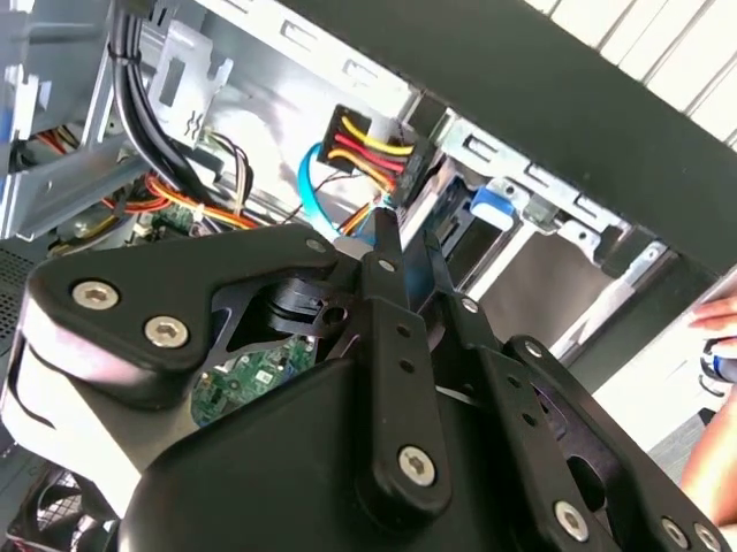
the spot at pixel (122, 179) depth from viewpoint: 271 mm
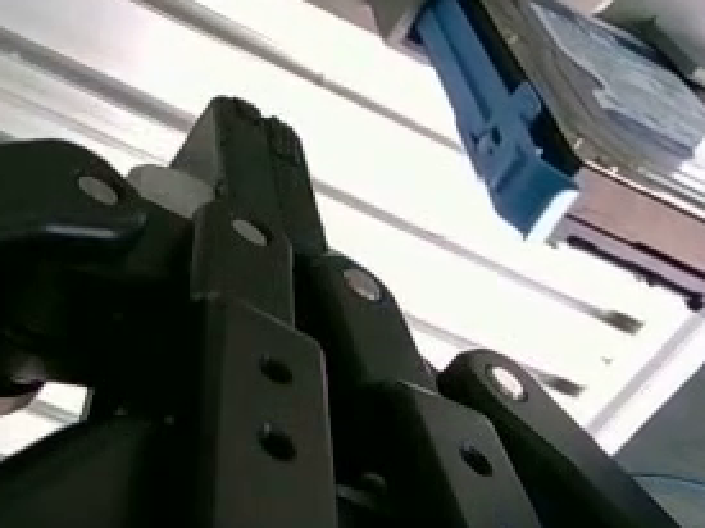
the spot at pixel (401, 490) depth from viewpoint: 97 mm
